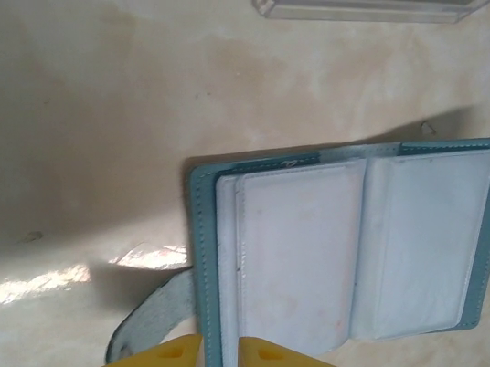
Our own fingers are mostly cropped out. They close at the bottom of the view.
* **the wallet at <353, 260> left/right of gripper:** right
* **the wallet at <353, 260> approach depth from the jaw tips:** 7.5 centimetres
